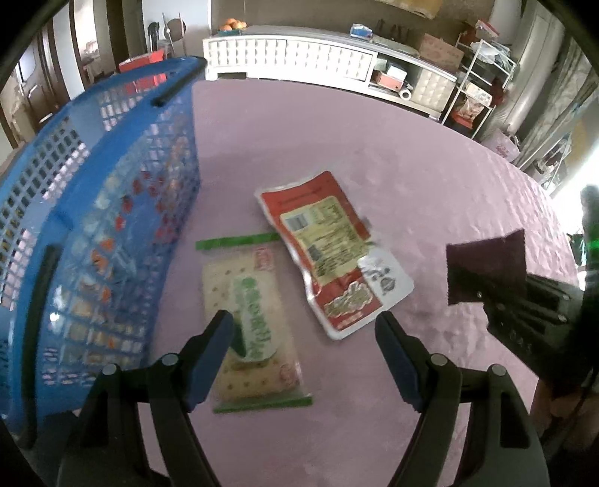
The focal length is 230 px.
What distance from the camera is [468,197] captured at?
0.250 m

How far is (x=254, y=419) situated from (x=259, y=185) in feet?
0.637

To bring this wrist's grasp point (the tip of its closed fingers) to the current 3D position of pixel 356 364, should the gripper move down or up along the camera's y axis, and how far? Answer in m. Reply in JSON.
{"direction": "down", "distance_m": 0.045}

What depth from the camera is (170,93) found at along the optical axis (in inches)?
3.25

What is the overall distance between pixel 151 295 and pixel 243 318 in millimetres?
68

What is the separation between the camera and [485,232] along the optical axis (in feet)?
0.740

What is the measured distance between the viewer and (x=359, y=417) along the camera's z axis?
127mm

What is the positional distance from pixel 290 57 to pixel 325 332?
148.3 cm

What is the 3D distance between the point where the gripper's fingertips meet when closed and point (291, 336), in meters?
0.030

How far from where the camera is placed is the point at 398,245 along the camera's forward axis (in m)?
0.198

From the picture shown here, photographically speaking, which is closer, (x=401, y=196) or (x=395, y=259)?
(x=395, y=259)

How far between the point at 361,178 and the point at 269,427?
24.0 centimetres

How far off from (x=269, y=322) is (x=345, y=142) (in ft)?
0.749

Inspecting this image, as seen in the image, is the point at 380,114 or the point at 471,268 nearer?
the point at 471,268

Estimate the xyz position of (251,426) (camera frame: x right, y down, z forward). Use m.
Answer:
(-0.034, 0.116, 0.116)

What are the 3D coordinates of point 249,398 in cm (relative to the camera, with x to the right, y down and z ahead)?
(-3.5, 9.6, 12.4)

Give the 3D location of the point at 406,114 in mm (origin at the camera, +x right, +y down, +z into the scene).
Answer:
(186, -246, 329)

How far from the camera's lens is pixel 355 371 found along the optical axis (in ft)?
0.469

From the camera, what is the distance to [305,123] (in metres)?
0.271

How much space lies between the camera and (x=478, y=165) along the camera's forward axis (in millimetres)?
297

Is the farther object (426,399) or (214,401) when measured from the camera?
(214,401)

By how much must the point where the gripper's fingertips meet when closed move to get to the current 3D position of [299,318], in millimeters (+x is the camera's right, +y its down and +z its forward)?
(-2, 12, 26)

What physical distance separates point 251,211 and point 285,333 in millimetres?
106

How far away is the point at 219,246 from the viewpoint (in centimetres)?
17.4

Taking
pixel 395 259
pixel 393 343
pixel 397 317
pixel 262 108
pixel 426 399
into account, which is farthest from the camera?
pixel 262 108

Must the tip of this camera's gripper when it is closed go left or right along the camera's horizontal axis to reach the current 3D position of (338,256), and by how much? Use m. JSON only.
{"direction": "right", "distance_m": 0.029}

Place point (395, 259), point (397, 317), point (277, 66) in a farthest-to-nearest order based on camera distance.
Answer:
point (277, 66) → point (395, 259) → point (397, 317)
